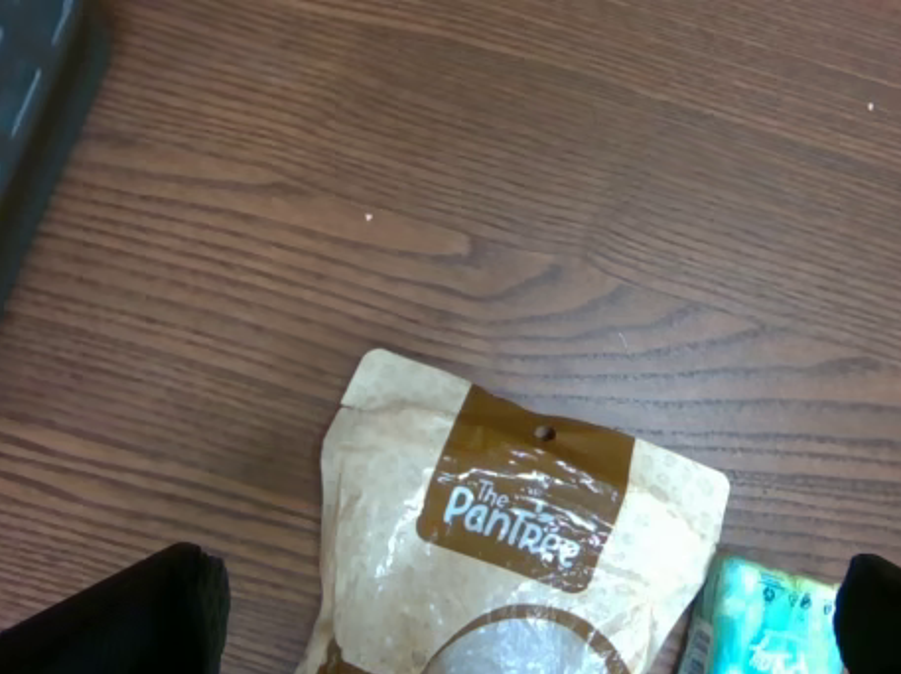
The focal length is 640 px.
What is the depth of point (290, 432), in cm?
25.2
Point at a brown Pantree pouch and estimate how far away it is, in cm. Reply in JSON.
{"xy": [521, 525], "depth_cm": 23.0}
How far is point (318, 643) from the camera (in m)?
0.218
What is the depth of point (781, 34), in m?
0.304
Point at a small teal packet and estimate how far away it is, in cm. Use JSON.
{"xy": [763, 663], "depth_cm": 22.9}
